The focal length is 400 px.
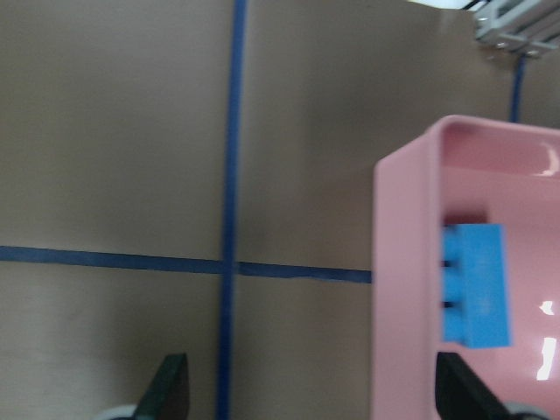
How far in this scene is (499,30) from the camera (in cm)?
34.1

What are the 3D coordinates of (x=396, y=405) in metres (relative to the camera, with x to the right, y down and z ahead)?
(0.082, 0.143, 0.294)

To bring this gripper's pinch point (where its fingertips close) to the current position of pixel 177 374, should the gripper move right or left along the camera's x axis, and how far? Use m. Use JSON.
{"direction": "left", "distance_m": 0.046}

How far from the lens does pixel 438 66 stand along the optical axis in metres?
0.345

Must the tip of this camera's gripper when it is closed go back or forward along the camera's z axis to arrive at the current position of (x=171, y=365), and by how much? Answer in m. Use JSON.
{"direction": "back", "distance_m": 0.026}

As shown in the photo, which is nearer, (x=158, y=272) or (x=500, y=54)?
(x=158, y=272)

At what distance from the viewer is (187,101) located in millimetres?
305

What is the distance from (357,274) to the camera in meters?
0.324

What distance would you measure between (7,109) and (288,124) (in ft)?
0.656

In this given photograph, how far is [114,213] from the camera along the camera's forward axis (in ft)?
0.960

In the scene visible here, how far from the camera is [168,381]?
12.3 cm

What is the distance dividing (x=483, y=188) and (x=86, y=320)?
1.078 feet

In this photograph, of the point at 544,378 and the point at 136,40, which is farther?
the point at 544,378

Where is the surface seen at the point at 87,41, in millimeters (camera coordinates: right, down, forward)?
(-143, -122, 293)

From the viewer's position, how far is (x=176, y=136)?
0.992 ft

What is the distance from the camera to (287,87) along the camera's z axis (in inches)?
12.58

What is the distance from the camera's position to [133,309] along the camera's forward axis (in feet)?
0.963

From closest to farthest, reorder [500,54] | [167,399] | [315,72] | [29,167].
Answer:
[167,399], [29,167], [315,72], [500,54]

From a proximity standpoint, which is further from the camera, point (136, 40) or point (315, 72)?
point (315, 72)

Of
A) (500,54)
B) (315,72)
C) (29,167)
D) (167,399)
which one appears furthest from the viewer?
(500,54)

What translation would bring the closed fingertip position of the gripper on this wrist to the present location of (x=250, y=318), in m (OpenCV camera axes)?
(-0.037, 0.025, 0.149)

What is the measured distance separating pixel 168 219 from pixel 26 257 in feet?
0.325

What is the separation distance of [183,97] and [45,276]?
0.530 feet

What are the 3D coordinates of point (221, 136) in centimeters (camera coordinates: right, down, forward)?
(-4.7, -5.6, 30.8)

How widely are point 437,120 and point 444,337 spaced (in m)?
0.176

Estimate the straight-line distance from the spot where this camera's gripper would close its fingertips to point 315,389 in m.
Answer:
0.178
